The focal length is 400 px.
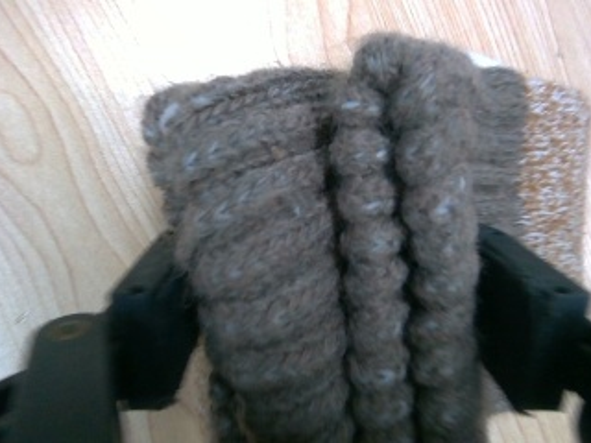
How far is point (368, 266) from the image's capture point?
0.227 feet

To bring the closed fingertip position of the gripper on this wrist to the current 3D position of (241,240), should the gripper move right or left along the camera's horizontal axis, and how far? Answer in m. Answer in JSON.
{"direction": "left", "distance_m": 0.018}

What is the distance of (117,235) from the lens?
0.429 ft

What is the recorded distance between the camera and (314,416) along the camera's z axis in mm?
71

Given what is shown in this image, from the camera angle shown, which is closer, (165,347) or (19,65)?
(165,347)

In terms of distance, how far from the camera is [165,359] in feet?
0.23

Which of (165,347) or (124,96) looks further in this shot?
(124,96)

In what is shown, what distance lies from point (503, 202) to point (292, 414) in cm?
5.8

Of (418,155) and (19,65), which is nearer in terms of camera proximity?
(418,155)

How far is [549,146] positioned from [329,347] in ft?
0.25

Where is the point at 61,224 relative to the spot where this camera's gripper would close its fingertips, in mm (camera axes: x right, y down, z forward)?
(-83, -6, 14)

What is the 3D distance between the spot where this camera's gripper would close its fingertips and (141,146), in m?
0.07

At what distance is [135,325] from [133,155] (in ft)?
0.27

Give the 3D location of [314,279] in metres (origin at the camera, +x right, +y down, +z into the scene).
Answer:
(0.003, 0.010, 0.071)

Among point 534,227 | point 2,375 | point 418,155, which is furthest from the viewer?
point 2,375

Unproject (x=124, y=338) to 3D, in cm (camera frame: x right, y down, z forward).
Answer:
(-2.9, 2.0, 6.8)

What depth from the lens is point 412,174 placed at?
0.07m

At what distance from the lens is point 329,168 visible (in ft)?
0.24

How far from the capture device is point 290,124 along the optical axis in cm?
7.1

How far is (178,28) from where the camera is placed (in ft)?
0.46

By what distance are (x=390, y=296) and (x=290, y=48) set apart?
112 mm

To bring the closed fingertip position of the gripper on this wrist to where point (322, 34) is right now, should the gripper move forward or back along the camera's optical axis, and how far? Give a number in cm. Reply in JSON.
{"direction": "forward", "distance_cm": 4.0}

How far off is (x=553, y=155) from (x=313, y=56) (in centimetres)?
9.0

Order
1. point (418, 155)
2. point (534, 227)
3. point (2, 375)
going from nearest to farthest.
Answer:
point (418, 155) < point (534, 227) < point (2, 375)

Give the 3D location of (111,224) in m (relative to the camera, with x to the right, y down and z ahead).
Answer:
(-0.060, 0.001, 0.131)

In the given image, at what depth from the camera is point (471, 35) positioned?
0.17 meters

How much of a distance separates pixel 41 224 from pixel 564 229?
0.476 ft
